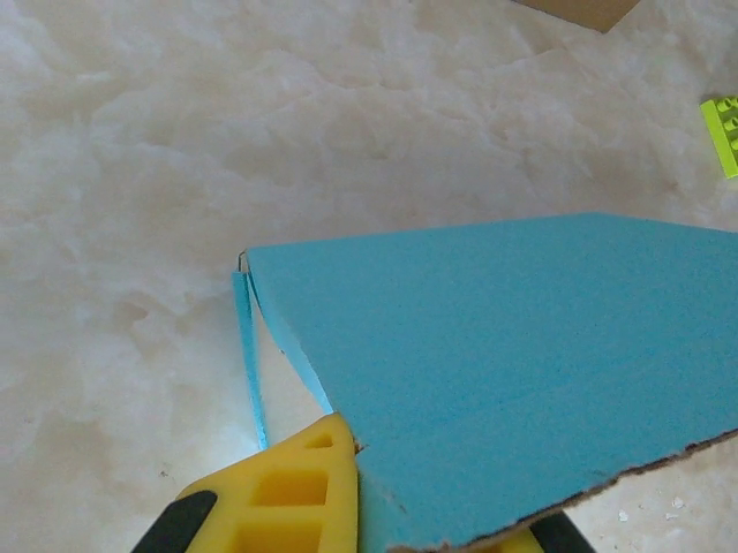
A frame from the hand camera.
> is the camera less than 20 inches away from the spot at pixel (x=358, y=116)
Yes.
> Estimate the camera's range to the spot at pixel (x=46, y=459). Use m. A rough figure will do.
Close to 0.17 meters.
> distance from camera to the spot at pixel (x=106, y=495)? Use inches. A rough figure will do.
7 inches.
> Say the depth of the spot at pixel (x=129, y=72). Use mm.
About 207 millimeters from the camera.
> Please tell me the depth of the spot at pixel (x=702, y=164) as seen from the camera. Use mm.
It's roughly 349 millimeters from the lens.
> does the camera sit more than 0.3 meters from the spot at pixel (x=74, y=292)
No.
